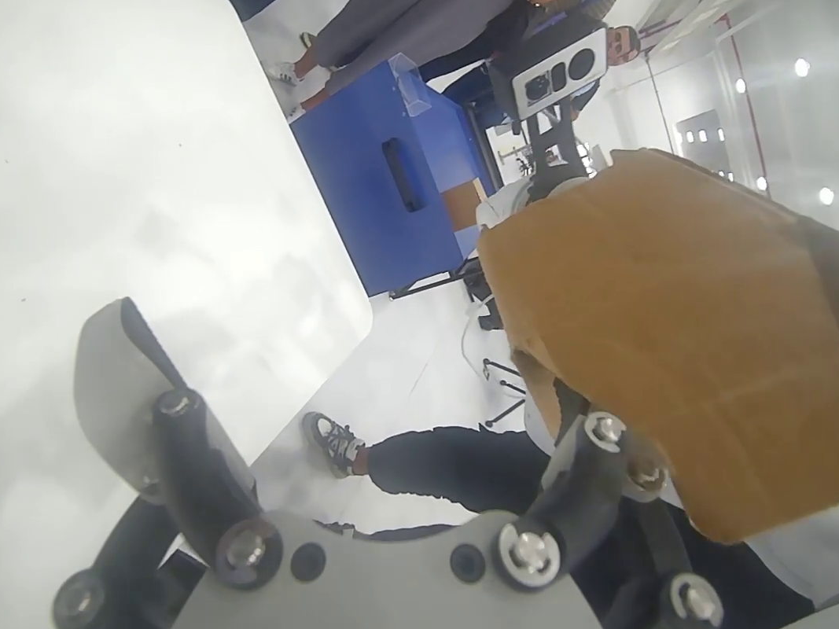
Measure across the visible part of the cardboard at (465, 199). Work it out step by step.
Physical size ~ 8.2 cm
Endpoints: (460, 185), (474, 224)
Apparent size = sqrt((474 - 460)**2 + (224 - 185)**2) = 41 px
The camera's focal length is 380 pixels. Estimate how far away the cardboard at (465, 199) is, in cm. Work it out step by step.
Distance = focal length * physical size / apparent size = 380 * 8.2 / 41 = 76.0 cm
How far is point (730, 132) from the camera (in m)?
5.158
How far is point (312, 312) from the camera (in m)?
0.538
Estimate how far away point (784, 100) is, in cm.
430.9
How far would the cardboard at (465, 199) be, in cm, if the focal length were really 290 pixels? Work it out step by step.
Distance = focal length * physical size / apparent size = 290 * 8.2 / 41 = 58.0 cm
